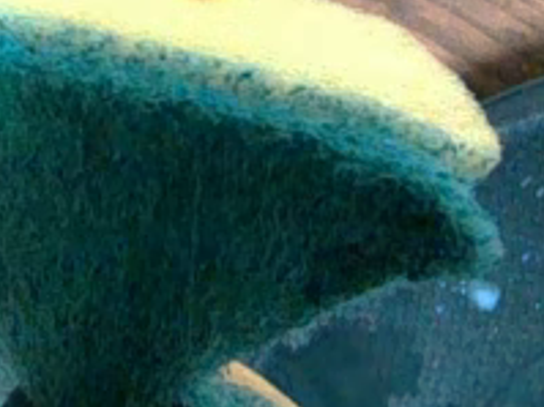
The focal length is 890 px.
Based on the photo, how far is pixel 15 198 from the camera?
0.255 feet

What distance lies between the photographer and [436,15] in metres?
0.35

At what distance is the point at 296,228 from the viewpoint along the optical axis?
0.266 feet

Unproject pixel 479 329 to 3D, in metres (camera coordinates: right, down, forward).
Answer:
(0.075, 0.046, 0.361)

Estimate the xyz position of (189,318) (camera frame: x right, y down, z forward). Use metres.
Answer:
(-0.008, 0.010, 0.082)

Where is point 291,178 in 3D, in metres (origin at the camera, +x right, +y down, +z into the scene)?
(0.001, -0.002, 0.079)

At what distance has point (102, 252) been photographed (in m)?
0.08

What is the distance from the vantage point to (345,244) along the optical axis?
0.08 meters

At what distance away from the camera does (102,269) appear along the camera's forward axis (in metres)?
0.08

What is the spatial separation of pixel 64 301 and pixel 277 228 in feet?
0.07

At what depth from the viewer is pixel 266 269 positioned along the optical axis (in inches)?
3.24

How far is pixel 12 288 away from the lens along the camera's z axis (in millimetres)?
81

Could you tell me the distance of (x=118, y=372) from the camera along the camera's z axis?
0.08 meters
